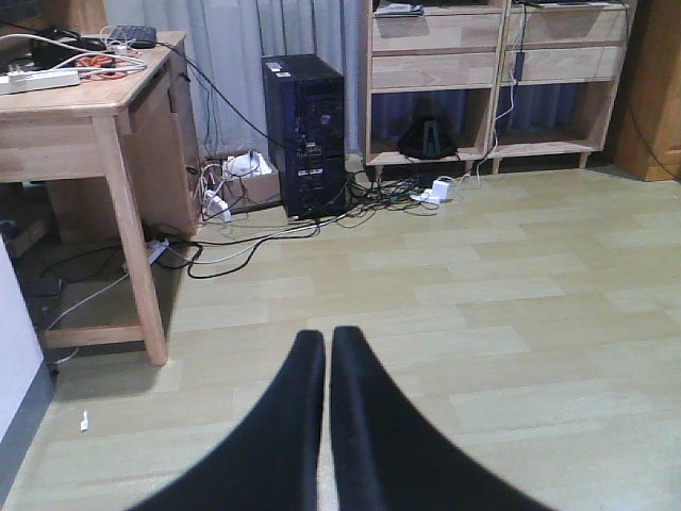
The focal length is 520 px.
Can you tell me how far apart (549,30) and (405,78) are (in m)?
0.644

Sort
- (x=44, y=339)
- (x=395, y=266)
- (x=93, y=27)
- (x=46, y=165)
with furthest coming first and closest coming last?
(x=93, y=27) > (x=395, y=266) > (x=44, y=339) > (x=46, y=165)

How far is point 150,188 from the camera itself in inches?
79.58

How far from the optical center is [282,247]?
2039 millimetres

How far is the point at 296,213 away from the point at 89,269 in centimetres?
81.5

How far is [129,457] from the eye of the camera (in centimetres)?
120.3

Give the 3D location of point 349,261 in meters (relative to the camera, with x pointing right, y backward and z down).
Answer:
(0.077, -1.934, 0.098)

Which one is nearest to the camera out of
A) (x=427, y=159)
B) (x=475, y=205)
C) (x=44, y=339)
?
(x=44, y=339)

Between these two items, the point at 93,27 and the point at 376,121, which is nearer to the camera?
the point at 93,27

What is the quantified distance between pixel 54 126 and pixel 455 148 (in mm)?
1876

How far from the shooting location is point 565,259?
1.908 meters

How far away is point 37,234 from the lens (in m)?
1.994

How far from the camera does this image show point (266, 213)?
231.1 cm

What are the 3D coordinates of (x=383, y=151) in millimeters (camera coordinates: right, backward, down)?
(274, -2625, -413)

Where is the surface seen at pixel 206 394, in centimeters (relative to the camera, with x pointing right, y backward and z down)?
(-31.2, -136.6, 41.1)

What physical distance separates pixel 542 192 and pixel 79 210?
6.473 feet

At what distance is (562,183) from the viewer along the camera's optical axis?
251.3 centimetres

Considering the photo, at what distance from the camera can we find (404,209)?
2.320 m

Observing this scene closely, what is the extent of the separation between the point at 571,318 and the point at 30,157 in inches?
59.44

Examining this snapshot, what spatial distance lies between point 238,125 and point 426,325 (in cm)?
154.8

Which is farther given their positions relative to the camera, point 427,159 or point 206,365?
point 427,159

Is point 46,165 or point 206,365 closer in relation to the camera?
point 46,165

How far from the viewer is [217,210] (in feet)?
7.374
